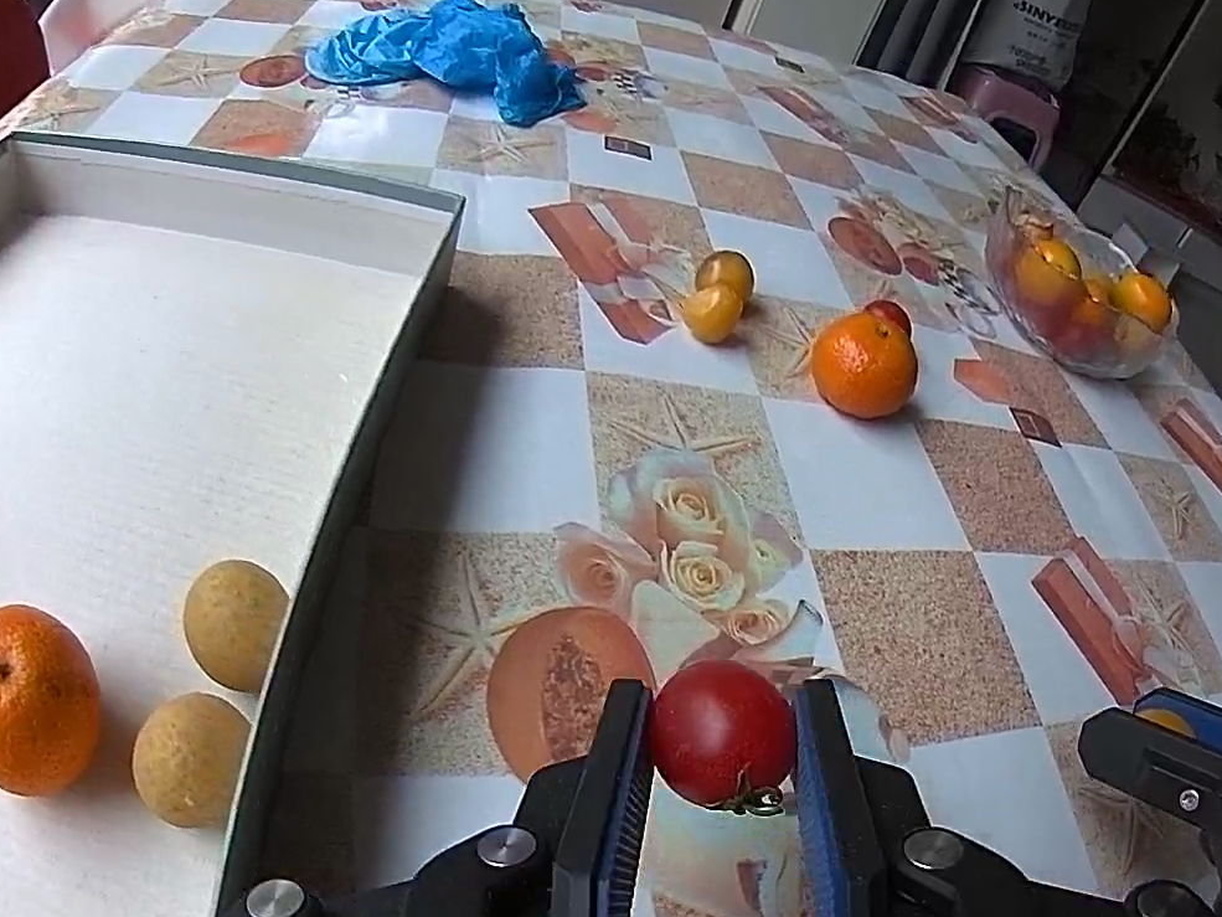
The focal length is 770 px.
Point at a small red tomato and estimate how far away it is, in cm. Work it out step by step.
Position in the image: (718, 724)
Endpoints: (722, 662), (722, 805)
Apparent span = 805 - 662 = 143 px
Physical span ~ 2.2 cm
Distance = focal length * physical span / apparent span = 770 * 2.2 / 143 = 11.8 cm
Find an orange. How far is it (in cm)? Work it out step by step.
Position in the image: (864, 360)
Endpoints: (813, 340), (913, 390)
Apparent span = sqrt((913 - 813)**2 + (390 - 340)**2) = 112 px
Physical span ~ 4.0 cm
Distance = focal length * physical span / apparent span = 770 * 4.0 / 112 = 27.5 cm
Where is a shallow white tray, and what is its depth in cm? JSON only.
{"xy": [106, 371], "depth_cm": 17.4}
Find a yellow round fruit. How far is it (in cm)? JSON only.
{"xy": [726, 264], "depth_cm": 28.6}
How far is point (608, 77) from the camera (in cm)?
43.9
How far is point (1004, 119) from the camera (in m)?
1.62
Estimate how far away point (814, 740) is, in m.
0.10
